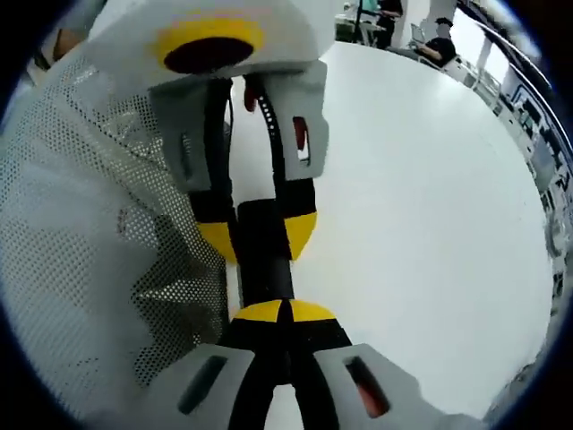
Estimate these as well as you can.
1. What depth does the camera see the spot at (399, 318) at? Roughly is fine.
127 millimetres
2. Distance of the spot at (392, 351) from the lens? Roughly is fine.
114 millimetres
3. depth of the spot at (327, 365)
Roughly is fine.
48 millimetres
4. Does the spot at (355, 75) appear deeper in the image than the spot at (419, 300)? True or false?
true
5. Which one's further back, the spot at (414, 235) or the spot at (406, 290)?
the spot at (414, 235)
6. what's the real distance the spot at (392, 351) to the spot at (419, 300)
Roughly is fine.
54 millimetres
